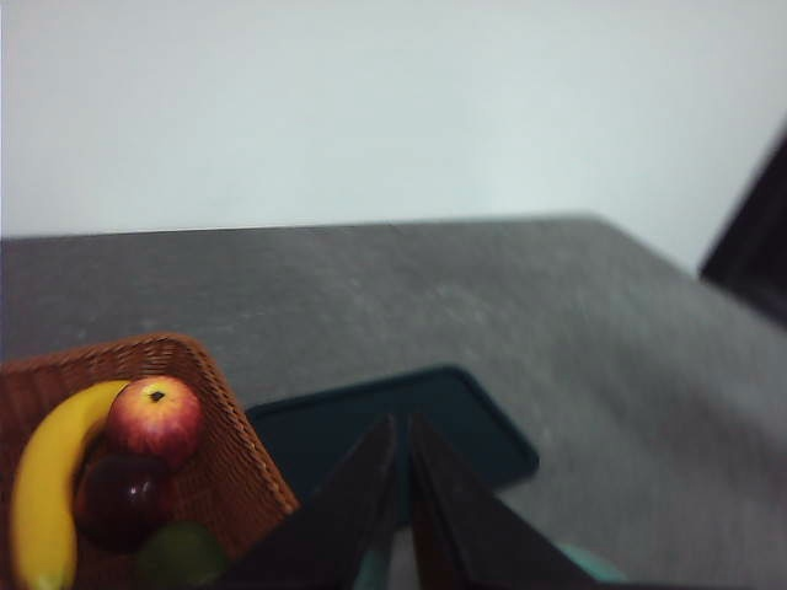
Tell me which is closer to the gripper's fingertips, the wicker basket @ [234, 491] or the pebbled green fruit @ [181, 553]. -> the pebbled green fruit
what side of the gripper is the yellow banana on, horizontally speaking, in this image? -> left
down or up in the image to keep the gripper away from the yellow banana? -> up
